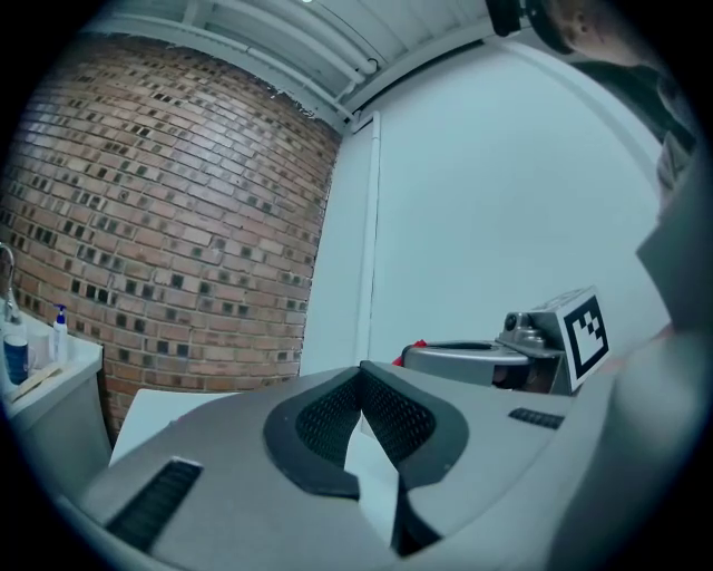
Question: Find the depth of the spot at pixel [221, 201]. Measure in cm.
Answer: 54.1 cm

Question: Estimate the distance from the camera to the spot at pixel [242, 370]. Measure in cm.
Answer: 56.0 cm

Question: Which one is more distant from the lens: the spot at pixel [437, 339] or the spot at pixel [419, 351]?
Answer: The spot at pixel [437, 339]

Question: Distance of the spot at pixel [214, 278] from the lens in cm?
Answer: 52.6 cm

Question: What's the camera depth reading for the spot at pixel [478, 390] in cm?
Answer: 6.3 cm

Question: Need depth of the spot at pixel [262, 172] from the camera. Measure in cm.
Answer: 66.8 cm

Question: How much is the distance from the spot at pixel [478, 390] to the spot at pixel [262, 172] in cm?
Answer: 100.7 cm

